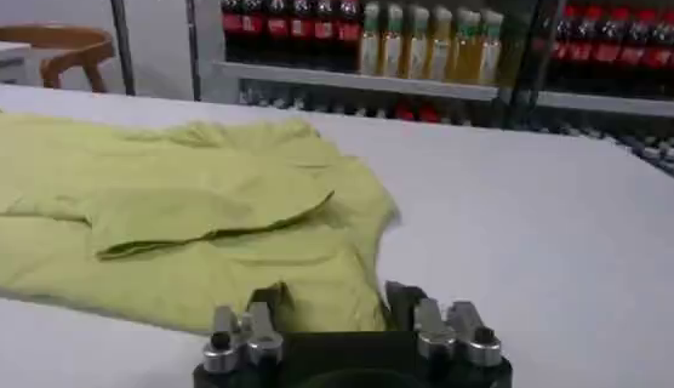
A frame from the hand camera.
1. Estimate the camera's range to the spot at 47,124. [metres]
approximately 0.472 metres
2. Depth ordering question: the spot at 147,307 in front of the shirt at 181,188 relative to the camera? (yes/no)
yes
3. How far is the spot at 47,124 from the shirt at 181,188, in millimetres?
approximately 279 millimetres
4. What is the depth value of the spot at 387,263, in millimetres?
approximately 274 millimetres
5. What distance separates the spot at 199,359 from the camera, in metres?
approximately 0.189 metres
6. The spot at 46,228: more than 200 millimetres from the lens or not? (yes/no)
yes
